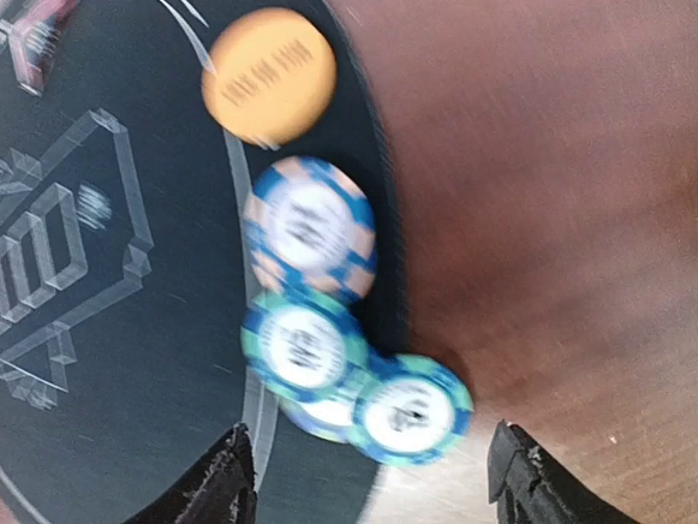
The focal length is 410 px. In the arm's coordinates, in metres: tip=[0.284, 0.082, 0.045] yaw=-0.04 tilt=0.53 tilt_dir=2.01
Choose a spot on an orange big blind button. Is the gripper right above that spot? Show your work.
Orange big blind button: pixel (269, 88)
Going straight down, the gripper lands at: (397, 411)
Offset right in the image: about -0.041 m
Offset up in the image: about 0.106 m
Image right, in the arm's axes = (cos(yaw), sin(yaw)) = (cos(-0.04), sin(-0.04)) = (0.999, -0.040)
Image up, in the arm's axes = (-sin(yaw), cos(yaw)) = (0.040, 0.999)
Move = offset right * image right + offset up * image up = -0.041 * (0.999, -0.040) + 0.106 * (0.040, 0.999) = (-0.037, 0.108) m
Goal = tip + move = (0.284, 0.082) + (-0.037, 0.108) = (0.247, 0.190) m
Length of the move = sqrt((-0.037)^2 + 0.108^2) = 0.114 m
Lined up (within 0.02 m)? 0.114 >= 0.02, so no
